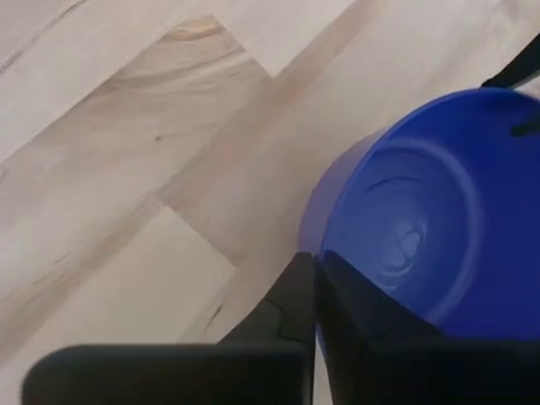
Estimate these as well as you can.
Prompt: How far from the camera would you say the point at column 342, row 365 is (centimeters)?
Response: I'd estimate 7.5 centimeters.

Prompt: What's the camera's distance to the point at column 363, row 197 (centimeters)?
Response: I'd estimate 14.3 centimeters.

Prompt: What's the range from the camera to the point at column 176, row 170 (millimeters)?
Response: It's roughly 152 millimeters from the lens.

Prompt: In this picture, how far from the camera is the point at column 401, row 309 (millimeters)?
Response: Looks like 70 millimeters.

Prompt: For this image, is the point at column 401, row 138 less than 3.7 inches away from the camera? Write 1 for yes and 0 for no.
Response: 0

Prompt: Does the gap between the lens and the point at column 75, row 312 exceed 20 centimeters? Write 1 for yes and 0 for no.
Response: 0

